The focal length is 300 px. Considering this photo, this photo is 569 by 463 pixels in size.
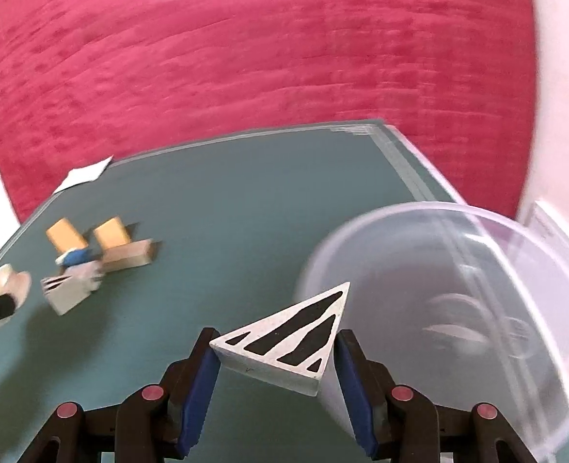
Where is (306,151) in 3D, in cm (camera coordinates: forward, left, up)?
(48.0, -3.6, 13.2)

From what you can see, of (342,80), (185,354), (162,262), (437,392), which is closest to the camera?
(437,392)

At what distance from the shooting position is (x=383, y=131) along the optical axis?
0.526 m

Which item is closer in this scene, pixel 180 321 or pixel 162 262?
pixel 180 321

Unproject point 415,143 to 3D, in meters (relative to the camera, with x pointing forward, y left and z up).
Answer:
(0.654, -0.315, 0.215)

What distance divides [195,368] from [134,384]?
13.9 centimetres

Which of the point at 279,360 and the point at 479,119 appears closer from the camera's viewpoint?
the point at 279,360

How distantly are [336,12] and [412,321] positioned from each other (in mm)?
615

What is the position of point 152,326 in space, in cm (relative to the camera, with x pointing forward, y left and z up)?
(22.0, 10.8, -7.7)

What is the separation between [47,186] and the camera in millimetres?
705

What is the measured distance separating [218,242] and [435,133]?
1.982ft

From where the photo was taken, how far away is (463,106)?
0.593m

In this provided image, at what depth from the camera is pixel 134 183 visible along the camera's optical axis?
0.490 m

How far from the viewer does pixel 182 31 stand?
1.721 feet

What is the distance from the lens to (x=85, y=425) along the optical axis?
5.6cm

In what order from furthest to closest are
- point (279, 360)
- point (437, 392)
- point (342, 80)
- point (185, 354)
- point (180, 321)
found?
point (342, 80) → point (180, 321) → point (185, 354) → point (437, 392) → point (279, 360)

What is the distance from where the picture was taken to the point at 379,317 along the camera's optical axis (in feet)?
0.660

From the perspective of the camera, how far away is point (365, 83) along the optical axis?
1.948 ft

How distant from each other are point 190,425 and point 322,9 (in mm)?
690

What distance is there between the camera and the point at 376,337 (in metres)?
0.188

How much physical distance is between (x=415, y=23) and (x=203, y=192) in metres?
0.587

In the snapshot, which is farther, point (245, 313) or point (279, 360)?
point (245, 313)

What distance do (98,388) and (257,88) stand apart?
0.621 metres
